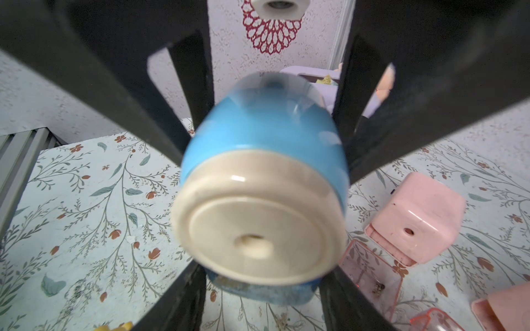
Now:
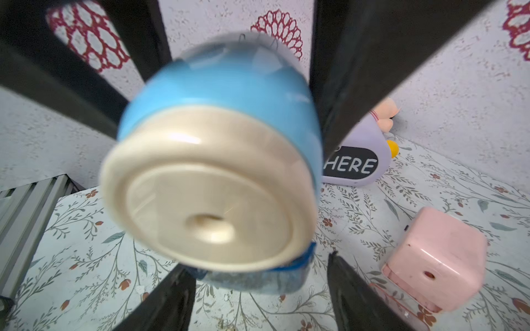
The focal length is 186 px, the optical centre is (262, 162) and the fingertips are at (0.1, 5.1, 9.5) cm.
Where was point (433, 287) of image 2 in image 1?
[411, 242]
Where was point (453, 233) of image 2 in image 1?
[436, 195]
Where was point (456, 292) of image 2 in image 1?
[431, 246]
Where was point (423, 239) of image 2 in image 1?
[408, 199]
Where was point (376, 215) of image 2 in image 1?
[364, 182]
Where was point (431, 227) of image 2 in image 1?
[417, 189]
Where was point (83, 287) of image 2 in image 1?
[72, 235]
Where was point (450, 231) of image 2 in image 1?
[433, 193]
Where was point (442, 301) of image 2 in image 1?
[417, 255]
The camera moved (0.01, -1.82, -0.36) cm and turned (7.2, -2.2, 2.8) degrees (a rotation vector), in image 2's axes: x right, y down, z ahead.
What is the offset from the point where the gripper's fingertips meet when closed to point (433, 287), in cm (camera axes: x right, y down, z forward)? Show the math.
In image 1: (411, 242)
Lens distortion: small, but non-square pixels can throw off triangulation
Estimated depth ≈ 16.3 cm
Right of the camera ≈ 15.1 cm
Down from the camera ≈ 10.3 cm
From the fingertips = (right, down, depth) − fingertips = (15.1, 10.3, 16.3) − (0.1, 5.1, 9.5) = (15.0, 5.2, 6.8) cm
Between the fingers? no
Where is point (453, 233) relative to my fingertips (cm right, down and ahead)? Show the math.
In image 1: (436, 195)
Lens distortion: small, but non-square pixels can throw off triangulation
Estimated depth ≈ 17.1 cm
Right of the camera ≈ 17.7 cm
Down from the camera ≈ 6.1 cm
From the fingertips = (right, down, depth) − fingertips = (17.7, 6.1, 17.1) − (0.1, 5.1, 9.5) = (17.6, 1.0, 7.6) cm
Between the fingers? no
